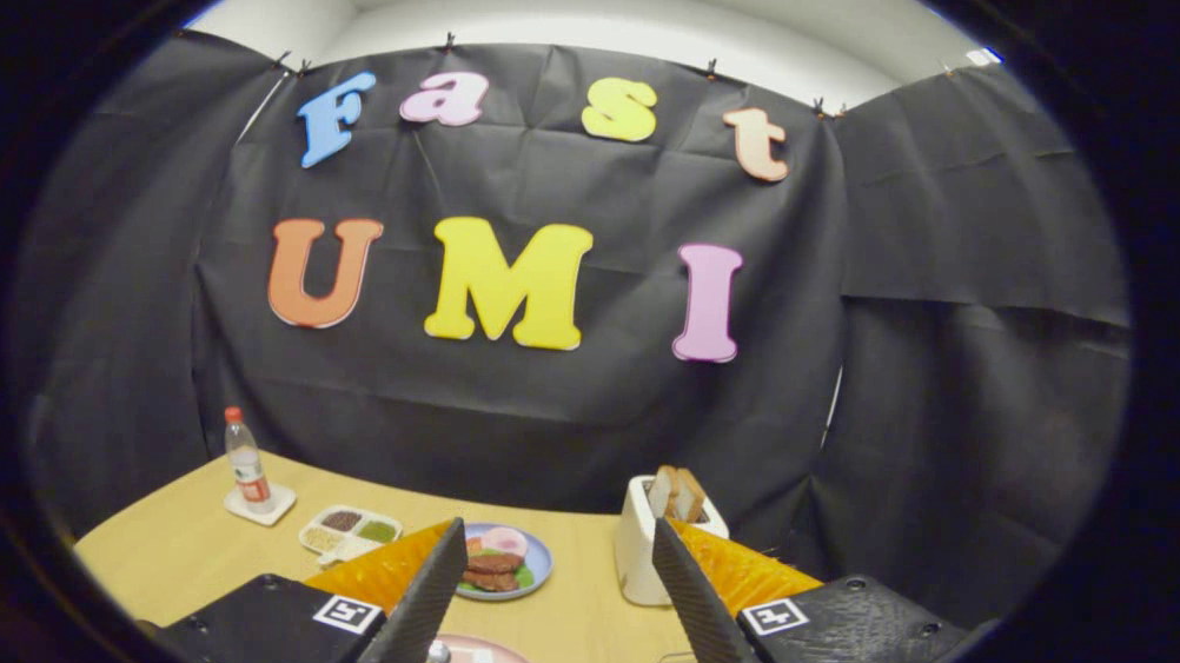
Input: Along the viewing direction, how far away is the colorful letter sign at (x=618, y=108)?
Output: around 779 mm
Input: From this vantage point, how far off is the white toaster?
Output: around 434 mm
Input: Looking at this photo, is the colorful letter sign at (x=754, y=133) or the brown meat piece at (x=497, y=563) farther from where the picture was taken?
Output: the colorful letter sign
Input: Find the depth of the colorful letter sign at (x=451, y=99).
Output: around 731 mm
